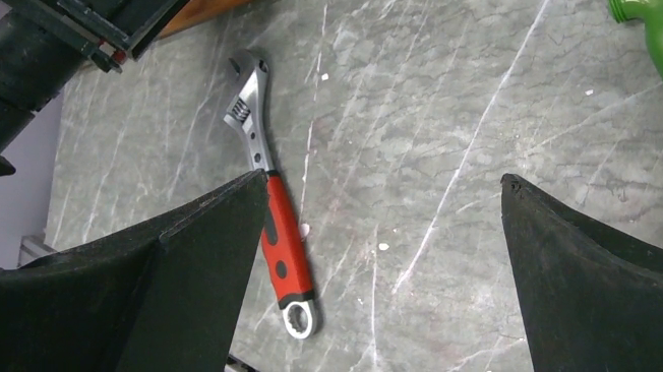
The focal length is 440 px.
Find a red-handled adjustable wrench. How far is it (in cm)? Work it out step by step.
Pixel: (244, 117)
Endpoints: (237, 51), (296, 337)
Size in pixels = √((296 − 237)² + (337 − 51)²) = 292 px
Real size ≈ 25.1 cm
Depth = focal length × real size ÷ size in pixels = 440 × 25.1 ÷ 292 = 37.8 cm
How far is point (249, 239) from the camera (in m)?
0.134
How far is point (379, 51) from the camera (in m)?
0.334
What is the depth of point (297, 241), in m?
0.353
